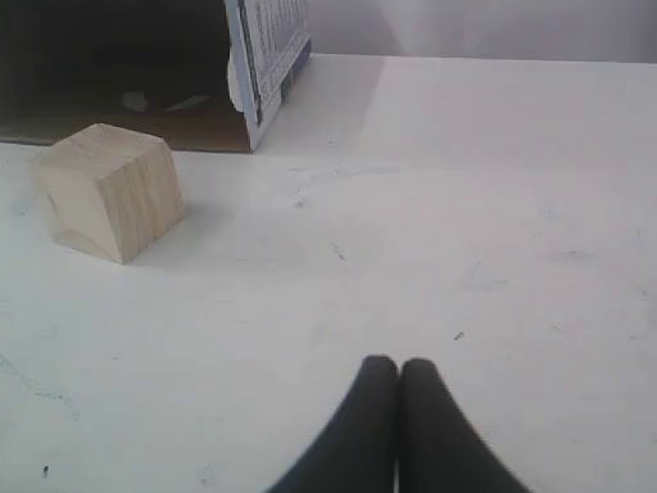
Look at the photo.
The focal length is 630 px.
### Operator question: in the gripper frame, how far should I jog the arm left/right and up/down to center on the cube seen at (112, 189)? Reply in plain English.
Aligning the claw with the cube seen at (112, 189) in the gripper frame takes 16.5 cm to the left and 3.6 cm down.

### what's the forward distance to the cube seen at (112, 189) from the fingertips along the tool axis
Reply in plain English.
For the fingertips to be even with the cube seen at (112, 189), the arm must advance 26.0 cm.

